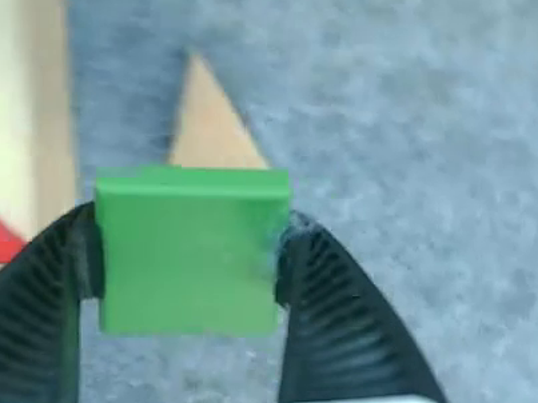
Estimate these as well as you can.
One statement says the green square is right of the image centre; another says it is left. Which should be rejected, the second or the first?
1: the first
2: the second
1

If this photo were turned upside down, which would then appear lower in it: the tan triangle or the green square?
1: the tan triangle
2: the green square
1

If depth is the z coordinate along the optical axis, pointing away from the lens, is the depth of the green square higher than that of the tan triangle?
1: yes
2: no
2

A vertical line starts at the photo's centre and slides sideways. To reach a side edge without ever crossing the green square, which way should it slide, right or left?
1: left
2: right
2

